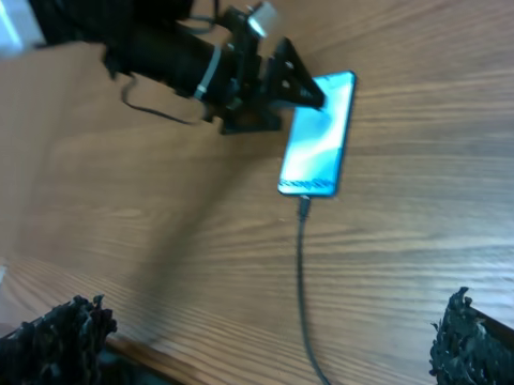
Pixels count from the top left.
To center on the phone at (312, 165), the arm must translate right.
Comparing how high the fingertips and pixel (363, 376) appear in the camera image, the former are higher.
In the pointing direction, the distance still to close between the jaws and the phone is 30 cm.
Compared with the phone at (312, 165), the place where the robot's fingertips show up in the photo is lower.
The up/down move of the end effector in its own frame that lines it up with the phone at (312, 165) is 7 cm down.
